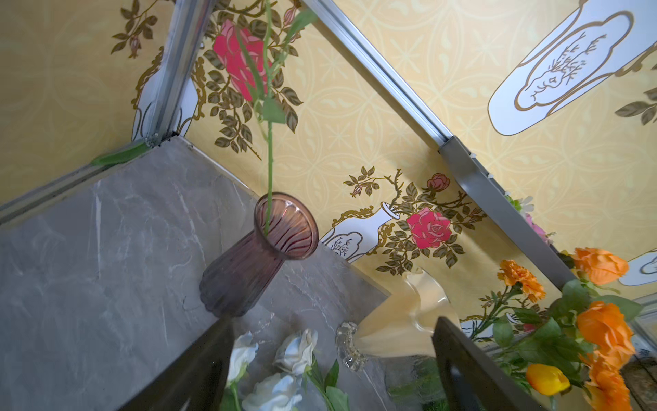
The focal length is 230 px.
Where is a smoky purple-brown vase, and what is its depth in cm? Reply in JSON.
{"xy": [238, 276], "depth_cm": 33.2}
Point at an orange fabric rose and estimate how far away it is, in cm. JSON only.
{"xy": [514, 273], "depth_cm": 40.6}
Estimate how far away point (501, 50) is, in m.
0.384
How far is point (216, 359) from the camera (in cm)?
8.4
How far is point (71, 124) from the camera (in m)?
0.345
